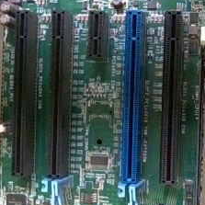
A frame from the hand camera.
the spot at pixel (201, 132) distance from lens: 18.4 cm
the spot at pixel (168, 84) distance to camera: 18.8 cm
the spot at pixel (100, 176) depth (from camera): 20.2 cm
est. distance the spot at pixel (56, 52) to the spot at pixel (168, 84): 6.3 cm
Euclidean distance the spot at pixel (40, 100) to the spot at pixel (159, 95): 6.6 cm
